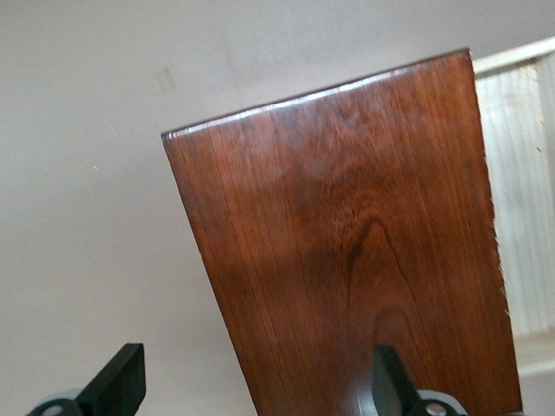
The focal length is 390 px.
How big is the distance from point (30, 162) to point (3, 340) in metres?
0.321

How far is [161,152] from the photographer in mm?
545

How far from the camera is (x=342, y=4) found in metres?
0.473

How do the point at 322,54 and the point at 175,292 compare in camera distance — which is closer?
the point at 322,54

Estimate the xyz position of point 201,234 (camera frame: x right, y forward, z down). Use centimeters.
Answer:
(-6.7, 34.6, 2.4)

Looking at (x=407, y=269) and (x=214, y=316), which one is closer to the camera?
(x=407, y=269)

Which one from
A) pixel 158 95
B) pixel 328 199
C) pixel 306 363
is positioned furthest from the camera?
pixel 158 95

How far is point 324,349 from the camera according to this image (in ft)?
1.193

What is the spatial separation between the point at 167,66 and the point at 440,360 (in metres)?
0.473

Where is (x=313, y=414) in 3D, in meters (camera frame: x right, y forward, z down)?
(0.036, 0.384, 0.207)

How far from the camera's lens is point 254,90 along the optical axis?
0.510 metres

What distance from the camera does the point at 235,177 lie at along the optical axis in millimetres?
330

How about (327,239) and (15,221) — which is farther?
(15,221)

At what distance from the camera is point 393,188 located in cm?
31.9

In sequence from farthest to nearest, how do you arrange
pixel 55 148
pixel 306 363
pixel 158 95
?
pixel 55 148 > pixel 158 95 > pixel 306 363

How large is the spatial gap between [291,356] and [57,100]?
467 millimetres

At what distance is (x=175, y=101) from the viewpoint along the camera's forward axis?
0.524 meters

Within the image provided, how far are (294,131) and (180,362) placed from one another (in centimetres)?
47.9

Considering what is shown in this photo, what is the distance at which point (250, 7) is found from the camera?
485 millimetres

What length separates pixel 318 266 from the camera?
34.2cm

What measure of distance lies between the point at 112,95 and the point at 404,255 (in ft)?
1.434

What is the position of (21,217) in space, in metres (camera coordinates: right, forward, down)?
(-0.392, 0.593, 0.015)

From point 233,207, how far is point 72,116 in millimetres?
350
